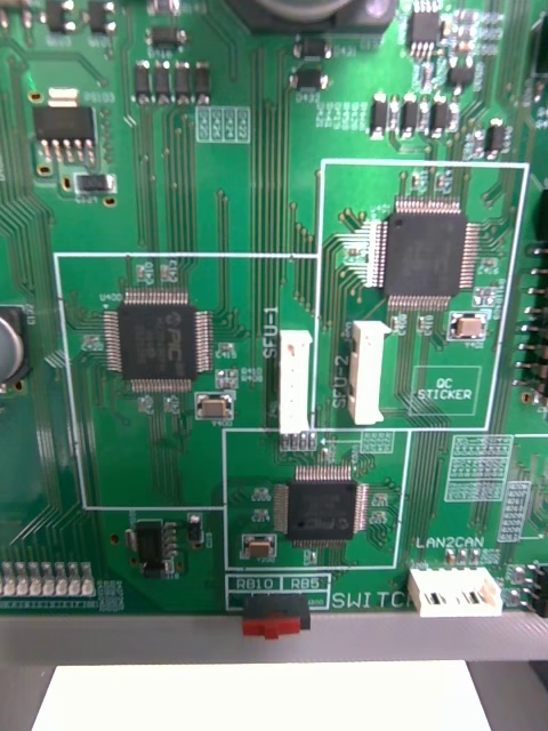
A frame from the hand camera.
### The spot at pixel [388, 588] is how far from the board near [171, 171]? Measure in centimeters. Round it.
7 centimeters.

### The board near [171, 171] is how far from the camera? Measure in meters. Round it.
0.05 meters.

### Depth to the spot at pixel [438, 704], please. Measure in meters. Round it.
0.24 meters.

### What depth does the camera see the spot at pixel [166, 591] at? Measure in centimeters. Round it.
7 centimeters.

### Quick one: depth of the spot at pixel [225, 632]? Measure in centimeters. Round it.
7 centimeters.

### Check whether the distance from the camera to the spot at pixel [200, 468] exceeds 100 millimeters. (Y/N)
N.

